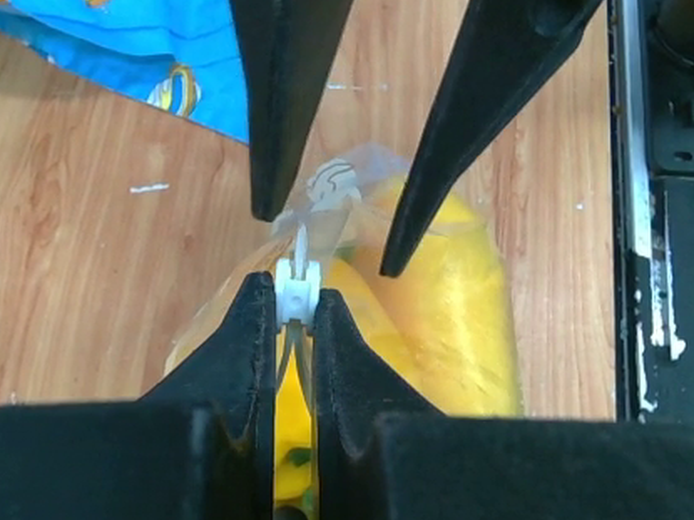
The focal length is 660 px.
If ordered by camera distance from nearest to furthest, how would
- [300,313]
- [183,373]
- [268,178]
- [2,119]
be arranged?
[183,373], [300,313], [268,178], [2,119]

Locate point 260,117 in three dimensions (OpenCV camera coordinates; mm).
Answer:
(-19, -32, 143)

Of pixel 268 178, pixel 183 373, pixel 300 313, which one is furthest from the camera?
pixel 268 178

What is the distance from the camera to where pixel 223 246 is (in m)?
0.413

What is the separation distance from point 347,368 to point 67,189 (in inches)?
15.23

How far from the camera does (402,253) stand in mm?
156

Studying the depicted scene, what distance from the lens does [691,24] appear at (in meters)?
0.392

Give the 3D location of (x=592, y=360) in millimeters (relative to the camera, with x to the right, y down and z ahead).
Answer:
(139, 56, 386)

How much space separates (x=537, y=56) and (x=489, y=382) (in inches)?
6.00

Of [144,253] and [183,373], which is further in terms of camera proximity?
[144,253]

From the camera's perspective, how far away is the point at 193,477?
34 millimetres

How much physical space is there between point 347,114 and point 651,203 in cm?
19.7

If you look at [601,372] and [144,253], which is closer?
[601,372]

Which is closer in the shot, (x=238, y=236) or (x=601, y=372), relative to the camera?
(x=601, y=372)

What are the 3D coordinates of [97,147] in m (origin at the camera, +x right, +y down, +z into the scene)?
(-0.172, -0.077, 0.435)

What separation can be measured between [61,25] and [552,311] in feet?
1.139

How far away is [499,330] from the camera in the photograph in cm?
25.5

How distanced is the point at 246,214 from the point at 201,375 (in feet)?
1.097

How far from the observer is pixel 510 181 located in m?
0.416

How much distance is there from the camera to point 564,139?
423 mm

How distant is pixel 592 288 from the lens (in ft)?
1.302

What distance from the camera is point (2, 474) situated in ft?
0.103

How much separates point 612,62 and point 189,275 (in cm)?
31.2
